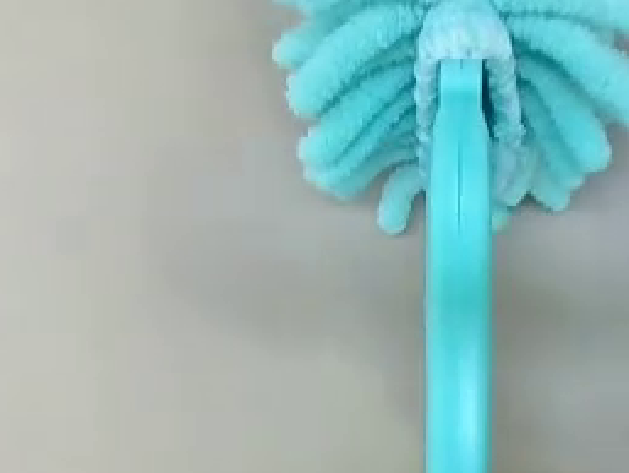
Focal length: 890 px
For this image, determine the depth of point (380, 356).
Its depth is about 21.1 cm.

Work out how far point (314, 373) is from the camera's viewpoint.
21.5 cm.

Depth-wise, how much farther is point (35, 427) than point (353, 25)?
Around 9.2 cm, I think.

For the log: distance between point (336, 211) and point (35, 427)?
10.4 cm

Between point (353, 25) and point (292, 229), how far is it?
~8.5 cm

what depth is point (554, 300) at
Roughly 20.1 cm from the viewpoint.

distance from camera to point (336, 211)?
About 21.7 cm from the camera.

